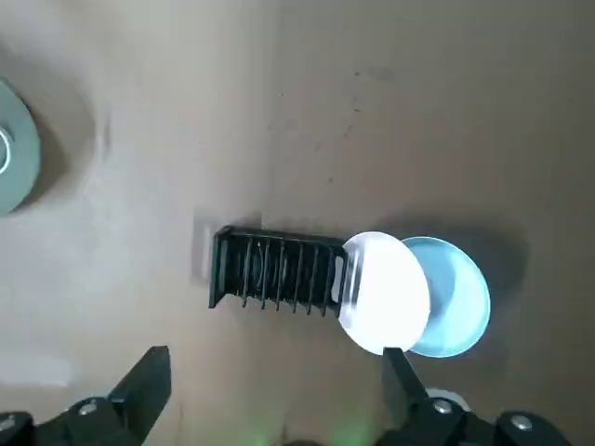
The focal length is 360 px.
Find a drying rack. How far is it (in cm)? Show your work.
Location: (278, 270)
Endpoints: (211, 265), (345, 275)
Size in pixels = √((345 - 211)² + (275 - 265)²) = 134 px
Real size ≈ 21.6 cm
Distance from the camera = focal length × real size / size in pixels = 360 × 21.6 / 134 = 58.0 cm
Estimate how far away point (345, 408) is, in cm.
66.8
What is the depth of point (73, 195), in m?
0.612
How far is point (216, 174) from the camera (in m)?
0.601
